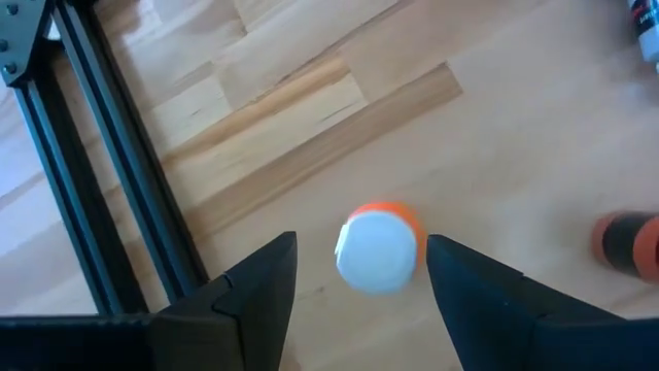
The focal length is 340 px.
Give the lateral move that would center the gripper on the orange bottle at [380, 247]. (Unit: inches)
right: 0.2 inches
